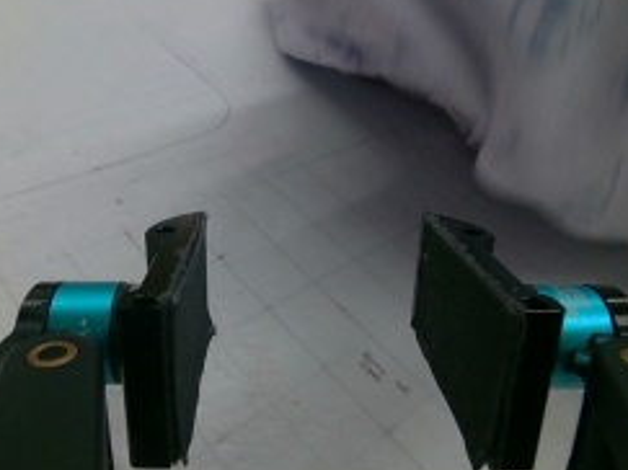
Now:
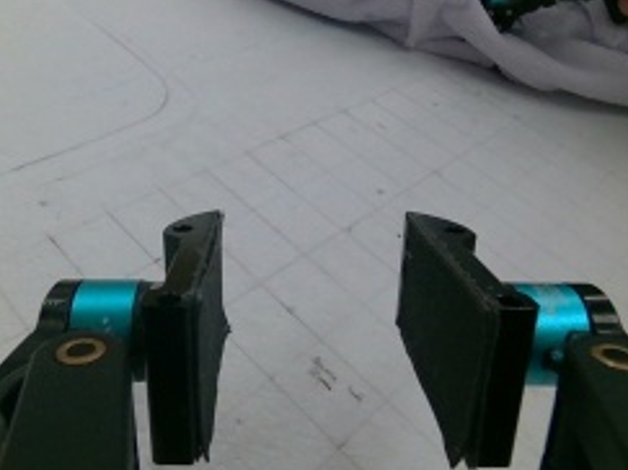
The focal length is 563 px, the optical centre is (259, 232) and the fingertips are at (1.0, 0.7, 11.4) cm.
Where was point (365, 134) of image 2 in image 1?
[413, 154]
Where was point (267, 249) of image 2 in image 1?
[321, 252]
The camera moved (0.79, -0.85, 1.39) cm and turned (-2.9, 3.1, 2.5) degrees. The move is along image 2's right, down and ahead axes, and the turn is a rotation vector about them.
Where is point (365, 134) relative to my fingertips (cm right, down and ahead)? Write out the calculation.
In image 1: (413, 154)
Lens distortion: small
Without the rotation = (413, 154) rotated by (2.9, -3.1, -2.5) degrees = (378, 120)
Shift in y = 120 - 134 = -14 px
Pixels from centre = 120 - 232 = -112 px
Depth = (focal length × move down - pixels from centre × move ahead) / shift = (563 × (-0.85) - (-112) × 1.39) / (-14) = (-478.55 - (-155.68)) / (-14) = -322.87 / (-14) = 23.1 cm
Right of the camera = (x - centre x) × depth / focal length = (365 - 259) × 23.1 / 563 = 4.3 cm
Down from the camera = (y - centre y) × depth / focal length = (134 - 232) × 23.1 / 563 = -4.0 cm
Offset = (right, down, depth) - fingertips = (4.3, -4.0, 23.1) - (1.0, 0.7, 11.4) = (3.3, -4.7, 11.7) cm
Would the fingertips close on that exact spot? no
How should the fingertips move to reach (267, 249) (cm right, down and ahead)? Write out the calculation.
In image 1: (321, 252)
Lens distortion: small
Without the rotation = (321, 252) rotated by (2.9, -3.1, -2.5) degrees = (290, 221)
Shift in y = 221 - 249 = -28 px
Pixels from centre = 221 - 232 = -11 px
Depth = (focal length × move down - pixels from centre × move ahead) / shift = (563 × (-0.85) - (-11) × 1.39) / (-28) = (-478.55 - (-15.29)) / (-28) = -463.26 / (-28) = 16.5 cm
Right of the camera = (x - centre x) × depth / focal length = (267 - 259) × 16.5 / 563 = 0.2 cm
Down from the camera = (y - centre y) × depth / focal length = (249 - 232) × 16.5 / 563 = 0.5 cm
Offset = (right, down, depth) - fingertips = (0.2, 0.5, 16.5) - (1.0, 0.7, 11.4) = (-0.8, -0.2, 5.1) cm
Would the fingertips close on that exact spot? no
